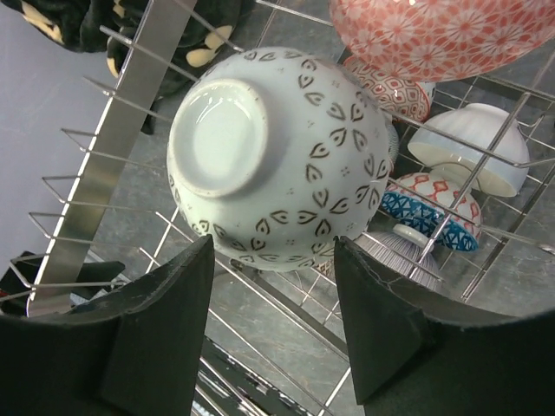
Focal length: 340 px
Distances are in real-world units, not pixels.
the spot at pixel (38, 200) / the spot at pixel (277, 248) distance - 0.773 meters
the spot at pixel (38, 200) depth estimate - 0.721 meters
the spot at pixel (289, 148) depth from viewpoint - 0.127 meters
the spot at pixel (271, 364) or the spot at pixel (277, 248) farther away - the spot at pixel (271, 364)
the spot at pixel (531, 116) distance from lens - 0.415 meters
